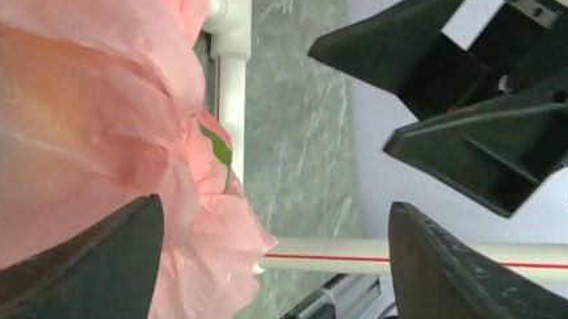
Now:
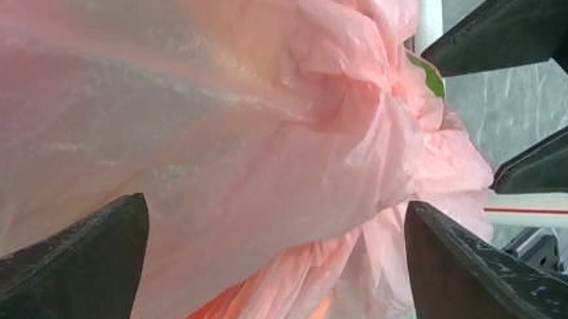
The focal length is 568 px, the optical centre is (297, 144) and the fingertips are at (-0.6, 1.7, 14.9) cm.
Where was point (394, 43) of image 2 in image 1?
[184, 118]
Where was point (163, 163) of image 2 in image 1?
out of view
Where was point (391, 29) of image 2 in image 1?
[181, 106]
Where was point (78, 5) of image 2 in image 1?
out of view
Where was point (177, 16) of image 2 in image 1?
out of view
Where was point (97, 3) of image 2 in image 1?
out of view
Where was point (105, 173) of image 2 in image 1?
out of view
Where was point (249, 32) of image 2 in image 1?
[65, 93]
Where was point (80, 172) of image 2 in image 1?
out of view
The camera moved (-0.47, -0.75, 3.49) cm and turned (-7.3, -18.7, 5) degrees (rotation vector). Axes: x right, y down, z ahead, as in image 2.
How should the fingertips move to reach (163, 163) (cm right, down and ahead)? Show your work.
Same point in image 1: out of view, so can't triangulate
Depth by eye ≈ 15.4 cm
Right of the camera = (x − centre x) × depth ÷ focal length = (163 − 297) × 15.4 ÷ 568 = -3.6 cm
Down from the camera = (y − centre y) × depth ÷ focal length = (163 − 144) × 15.4 ÷ 568 = 0.5 cm
From the fingertips = (right, down, depth) − fingertips = (-3.6, 0.5, 15.4) − (-0.6, 1.7, 14.9) = (-3.0, -1.2, 0.5) cm
Between the fingers? maybe
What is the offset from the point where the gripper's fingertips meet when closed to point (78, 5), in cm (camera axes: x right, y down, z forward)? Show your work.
Same point in image 1: out of view, so can't triangulate
Depth by eye ≈ 14.6 cm
Right of the camera = (x − centre x) × depth ÷ focal length = (78 − 297) × 14.6 ÷ 568 = -5.6 cm
Down from the camera = (y − centre y) × depth ÷ focal length = (5 − 144) × 14.6 ÷ 568 = -3.6 cm
From the fingertips = (right, down, depth) − fingertips = (-5.6, -3.6, 14.6) − (-0.6, 1.7, 14.9) = (-5.0, -5.3, -0.3) cm
Between the fingers? no
